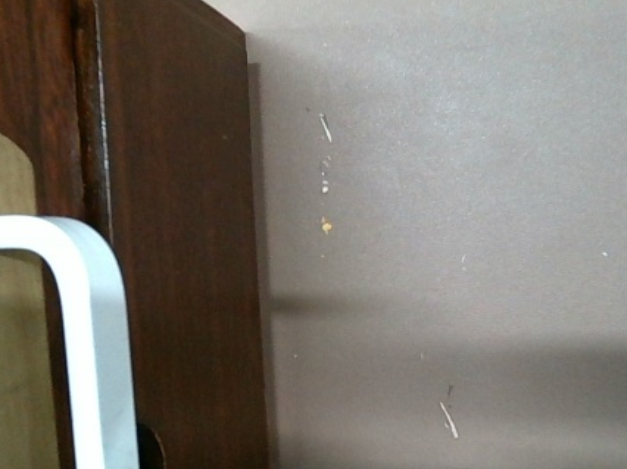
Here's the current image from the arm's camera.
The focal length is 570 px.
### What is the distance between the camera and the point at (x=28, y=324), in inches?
I'd estimate 5.4 inches.

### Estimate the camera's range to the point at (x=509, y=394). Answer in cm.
Approximately 23.6 centimetres.

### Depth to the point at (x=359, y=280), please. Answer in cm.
25.7 centimetres or so.

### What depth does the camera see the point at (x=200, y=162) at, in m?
0.221 metres.

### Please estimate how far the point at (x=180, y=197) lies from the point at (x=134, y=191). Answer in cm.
About 2.7 centimetres.

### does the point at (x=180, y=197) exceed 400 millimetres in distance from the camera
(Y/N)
N

